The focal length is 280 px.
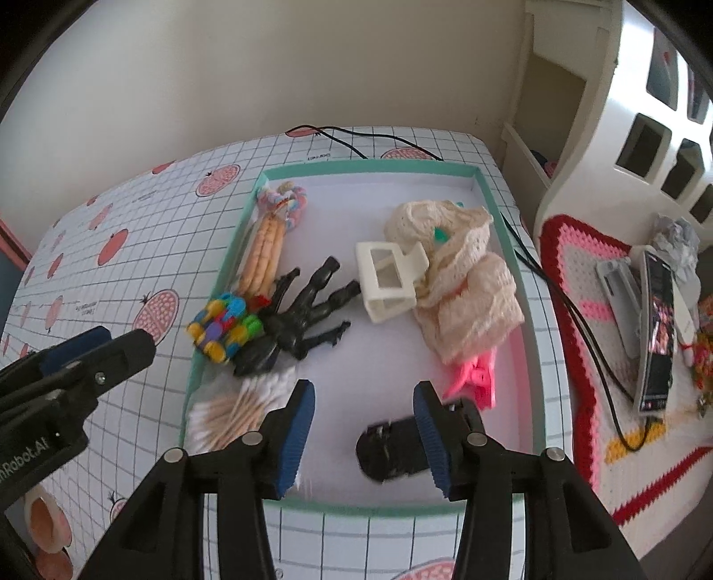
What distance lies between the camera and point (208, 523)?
0.136 m

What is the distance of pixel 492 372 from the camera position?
151 millimetres

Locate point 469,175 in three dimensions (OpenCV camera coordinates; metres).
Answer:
(0.113, -0.144, 0.242)

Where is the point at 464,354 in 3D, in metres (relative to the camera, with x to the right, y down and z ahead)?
(0.062, 0.024, 0.154)

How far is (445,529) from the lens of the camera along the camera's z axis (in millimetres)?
131

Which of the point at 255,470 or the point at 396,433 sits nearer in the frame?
the point at 255,470

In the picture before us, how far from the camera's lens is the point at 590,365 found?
17.6 centimetres

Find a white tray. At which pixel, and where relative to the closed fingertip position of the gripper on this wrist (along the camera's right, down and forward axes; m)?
(342,212), offset (-0.017, -0.134, 0.117)

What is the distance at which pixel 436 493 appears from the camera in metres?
0.143

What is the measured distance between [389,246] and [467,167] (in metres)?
0.142

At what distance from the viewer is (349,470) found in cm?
15.3

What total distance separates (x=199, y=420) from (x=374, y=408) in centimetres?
11.1

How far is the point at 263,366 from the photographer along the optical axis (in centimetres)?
16.4

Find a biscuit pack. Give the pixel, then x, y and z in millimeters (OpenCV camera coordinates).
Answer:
(262,254), at (-70, -44, 186)

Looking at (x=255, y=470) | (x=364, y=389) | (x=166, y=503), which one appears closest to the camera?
(x=166, y=503)

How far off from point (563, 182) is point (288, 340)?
264mm

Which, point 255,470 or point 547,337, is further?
point 547,337

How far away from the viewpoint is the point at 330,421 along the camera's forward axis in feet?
0.548
